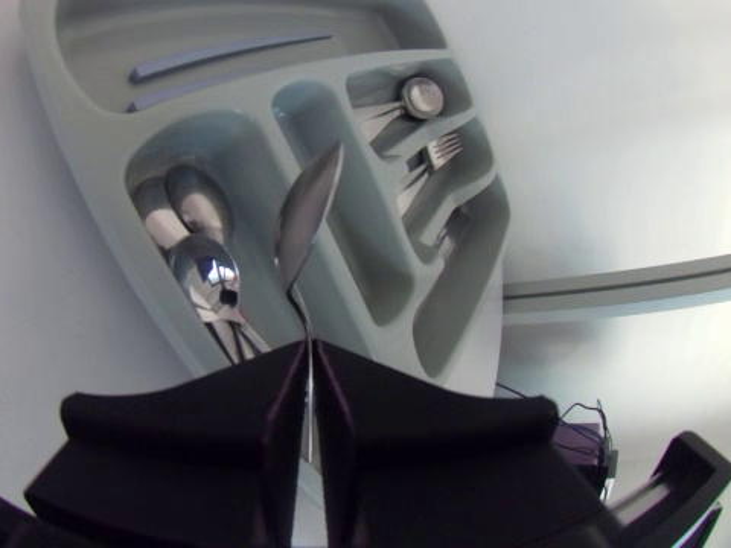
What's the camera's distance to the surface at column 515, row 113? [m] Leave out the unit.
0.546
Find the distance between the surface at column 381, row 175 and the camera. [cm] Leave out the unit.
17.3
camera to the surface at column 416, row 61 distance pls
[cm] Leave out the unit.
22.7
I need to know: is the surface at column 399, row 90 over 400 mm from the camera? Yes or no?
No.
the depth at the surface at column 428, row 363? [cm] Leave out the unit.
22.1
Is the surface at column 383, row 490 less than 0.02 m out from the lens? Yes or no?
No.
